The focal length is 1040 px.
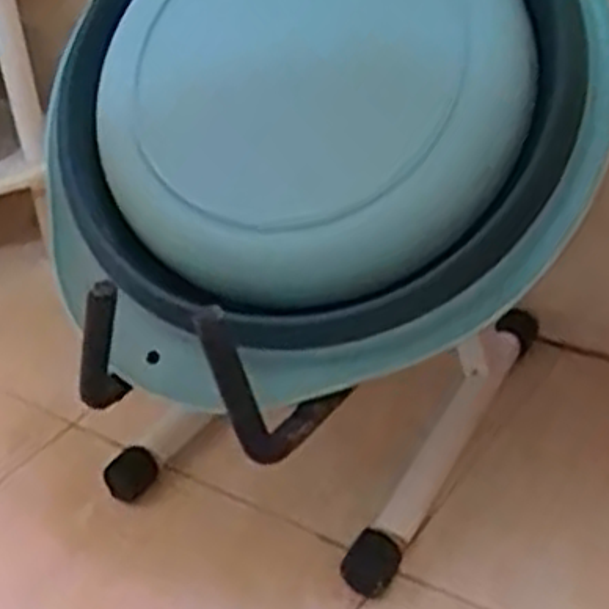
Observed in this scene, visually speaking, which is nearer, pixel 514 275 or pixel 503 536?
pixel 514 275

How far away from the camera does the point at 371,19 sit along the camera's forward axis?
659 millimetres

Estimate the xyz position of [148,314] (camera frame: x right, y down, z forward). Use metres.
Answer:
(-0.097, 0.006, 0.642)

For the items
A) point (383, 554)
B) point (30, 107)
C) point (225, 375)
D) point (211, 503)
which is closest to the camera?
point (225, 375)

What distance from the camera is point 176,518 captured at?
73.3cm

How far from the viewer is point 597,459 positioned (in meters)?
0.751

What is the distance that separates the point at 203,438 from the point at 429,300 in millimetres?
252

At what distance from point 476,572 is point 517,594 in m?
0.030

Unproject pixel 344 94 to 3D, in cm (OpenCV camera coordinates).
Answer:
(2.7, -14.1, 69.3)

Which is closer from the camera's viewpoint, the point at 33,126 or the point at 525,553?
the point at 525,553

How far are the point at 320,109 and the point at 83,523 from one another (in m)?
0.337

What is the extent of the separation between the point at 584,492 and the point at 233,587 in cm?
24.7

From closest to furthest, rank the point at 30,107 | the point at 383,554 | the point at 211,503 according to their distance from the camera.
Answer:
the point at 383,554 → the point at 211,503 → the point at 30,107

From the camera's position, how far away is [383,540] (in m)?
0.654

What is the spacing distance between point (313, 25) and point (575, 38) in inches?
7.40

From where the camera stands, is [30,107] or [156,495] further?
[30,107]

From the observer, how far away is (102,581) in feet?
2.269

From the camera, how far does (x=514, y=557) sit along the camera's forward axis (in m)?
0.674

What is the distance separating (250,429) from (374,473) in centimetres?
18.4

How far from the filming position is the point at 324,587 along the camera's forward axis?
0.667 metres

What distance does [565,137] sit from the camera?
1.962 feet

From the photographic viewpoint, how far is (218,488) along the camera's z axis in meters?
0.741

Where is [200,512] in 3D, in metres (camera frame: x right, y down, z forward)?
(-0.074, 0.147, 0.734)
